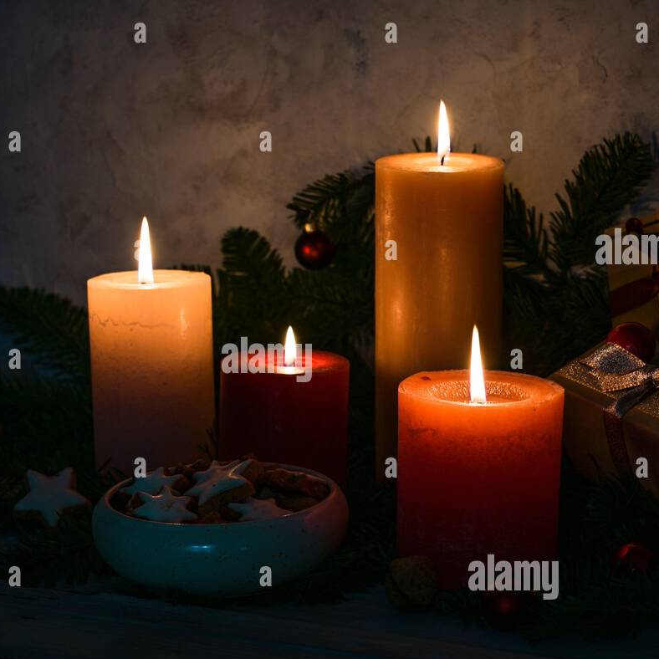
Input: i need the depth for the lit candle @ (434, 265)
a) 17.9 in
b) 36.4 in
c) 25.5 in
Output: b
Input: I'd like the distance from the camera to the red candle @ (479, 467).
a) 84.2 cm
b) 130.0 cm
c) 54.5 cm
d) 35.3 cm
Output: a
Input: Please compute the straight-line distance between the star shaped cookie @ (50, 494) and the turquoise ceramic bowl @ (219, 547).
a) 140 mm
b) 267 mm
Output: a
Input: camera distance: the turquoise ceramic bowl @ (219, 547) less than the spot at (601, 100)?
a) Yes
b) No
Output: a
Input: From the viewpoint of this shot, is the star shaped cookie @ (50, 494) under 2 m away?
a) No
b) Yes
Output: b
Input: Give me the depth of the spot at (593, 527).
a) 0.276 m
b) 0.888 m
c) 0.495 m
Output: b
